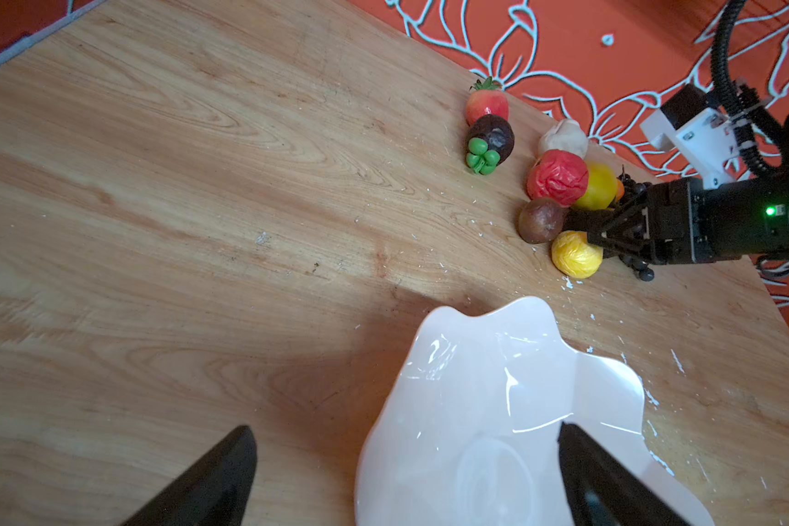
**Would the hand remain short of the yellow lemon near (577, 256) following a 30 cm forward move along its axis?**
No.

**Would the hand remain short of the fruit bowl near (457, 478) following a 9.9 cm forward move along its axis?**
No.

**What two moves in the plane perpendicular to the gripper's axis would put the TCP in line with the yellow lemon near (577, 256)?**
20.3 cm to the right / 6.5 cm down.

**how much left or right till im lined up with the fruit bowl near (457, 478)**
4.0 cm to the right.

